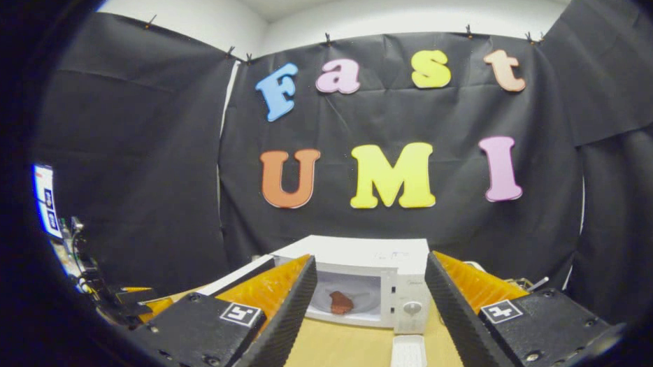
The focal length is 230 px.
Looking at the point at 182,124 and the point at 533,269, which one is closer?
the point at 533,269

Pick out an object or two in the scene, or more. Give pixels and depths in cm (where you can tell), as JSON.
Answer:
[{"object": "microwave", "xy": [365, 279]}, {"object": "food", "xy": [341, 302], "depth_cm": 58.9}]

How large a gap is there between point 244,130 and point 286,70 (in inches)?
17.41

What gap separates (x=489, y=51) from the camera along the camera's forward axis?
2.399 ft

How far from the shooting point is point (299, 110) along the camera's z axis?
1.062 metres

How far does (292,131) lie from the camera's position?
3.482 feet

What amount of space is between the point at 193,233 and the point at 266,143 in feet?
2.217

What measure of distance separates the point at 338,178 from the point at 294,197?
22.9cm

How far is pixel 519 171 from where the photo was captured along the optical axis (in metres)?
0.681

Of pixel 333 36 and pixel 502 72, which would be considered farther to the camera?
pixel 333 36

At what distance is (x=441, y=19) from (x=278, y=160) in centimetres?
146.9

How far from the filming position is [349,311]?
0.546 m

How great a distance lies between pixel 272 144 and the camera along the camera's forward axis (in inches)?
42.66

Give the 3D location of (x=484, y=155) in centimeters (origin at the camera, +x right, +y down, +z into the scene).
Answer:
(65.7, -12.5, 76.1)

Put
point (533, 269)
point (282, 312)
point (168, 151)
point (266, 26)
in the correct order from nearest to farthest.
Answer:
point (282, 312) < point (533, 269) < point (168, 151) < point (266, 26)

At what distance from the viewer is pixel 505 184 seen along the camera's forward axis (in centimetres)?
70.9

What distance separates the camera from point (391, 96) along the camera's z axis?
3.103ft

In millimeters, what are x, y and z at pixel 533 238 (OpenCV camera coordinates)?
(870, 296, 631)
